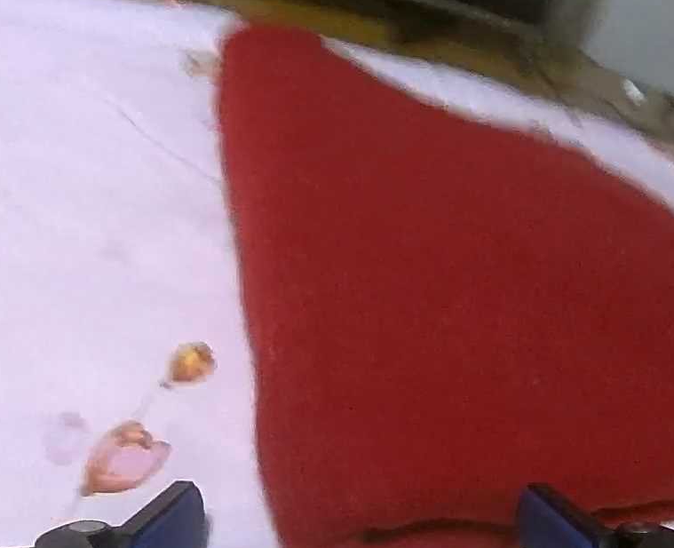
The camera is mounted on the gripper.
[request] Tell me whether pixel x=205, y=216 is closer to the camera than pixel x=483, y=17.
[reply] yes
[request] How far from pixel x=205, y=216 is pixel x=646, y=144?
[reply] They're about 49.2 centimetres apart.
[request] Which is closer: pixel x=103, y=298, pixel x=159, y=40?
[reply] Pixel x=103, y=298, by the look of it.
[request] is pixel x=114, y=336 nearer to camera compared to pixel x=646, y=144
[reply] yes
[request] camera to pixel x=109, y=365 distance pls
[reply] Its depth is about 20.9 centimetres.
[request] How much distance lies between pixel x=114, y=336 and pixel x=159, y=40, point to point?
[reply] They're about 30.2 centimetres apart.
